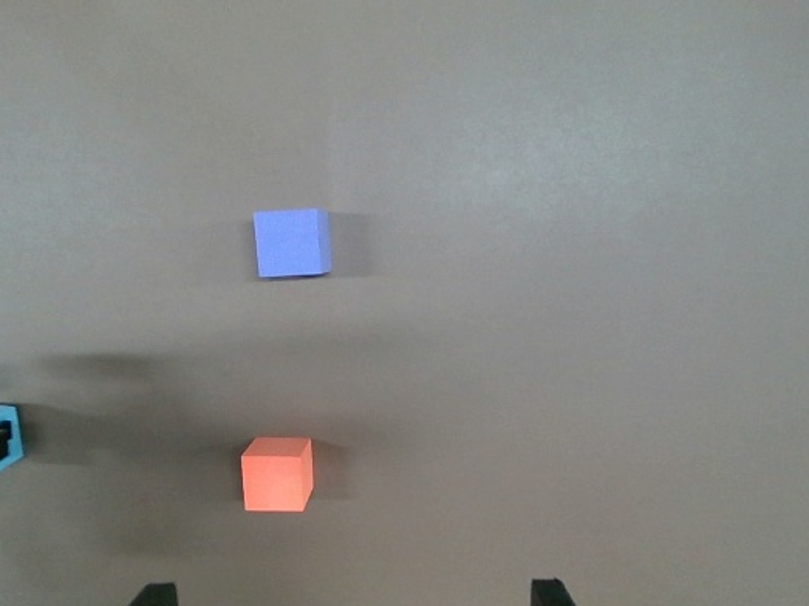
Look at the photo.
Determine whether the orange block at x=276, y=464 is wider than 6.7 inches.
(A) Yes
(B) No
B
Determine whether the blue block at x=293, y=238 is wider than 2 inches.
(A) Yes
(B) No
A
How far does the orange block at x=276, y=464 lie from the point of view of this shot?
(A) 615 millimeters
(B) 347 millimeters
A
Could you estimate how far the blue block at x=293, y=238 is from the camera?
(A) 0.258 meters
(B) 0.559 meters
B
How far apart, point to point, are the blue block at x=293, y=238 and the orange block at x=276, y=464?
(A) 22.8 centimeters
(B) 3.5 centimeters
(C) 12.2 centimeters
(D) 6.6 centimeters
A
